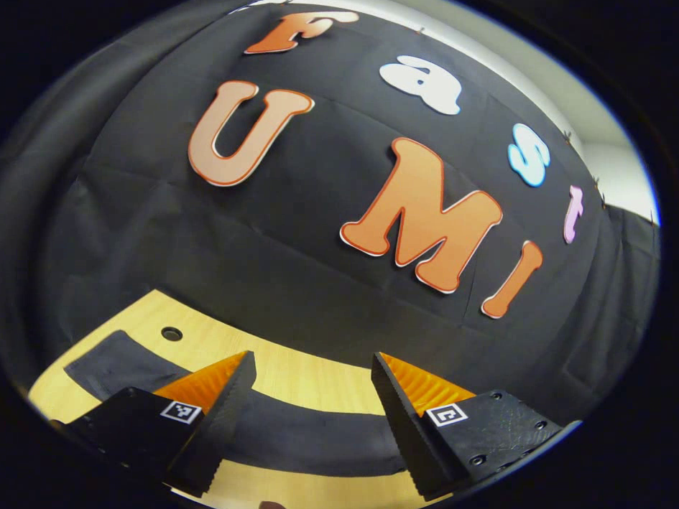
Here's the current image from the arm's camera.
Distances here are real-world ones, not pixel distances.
| Euclidean distance the spot at pixel <476, 179> to the spot at pixel <360, 133> | 12.4 inches. |
| nearer the camera, the spot at pixel <415, 328> or the spot at pixel <360, 133> | The spot at pixel <360, 133>. |
| the spot at pixel <402, 250> depth (from camera) | 21.6 inches. |
| distance from camera to the spot at pixel <430, 412> | 2.6 inches. |
| the spot at pixel <291, 87> z distance from camera | 15.6 inches. |
